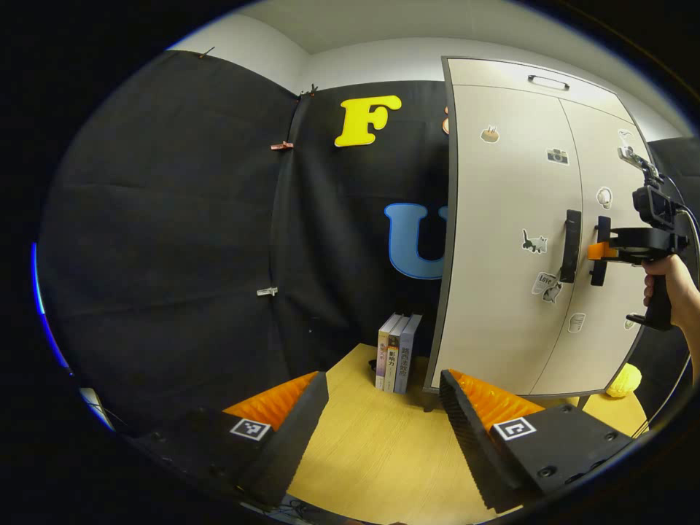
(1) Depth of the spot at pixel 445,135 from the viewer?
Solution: 0.730 m
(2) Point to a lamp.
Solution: lamp not found
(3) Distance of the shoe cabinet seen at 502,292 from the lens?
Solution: 0.369 m
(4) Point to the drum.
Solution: drum not visible
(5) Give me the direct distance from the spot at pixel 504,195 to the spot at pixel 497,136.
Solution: 0.143 m
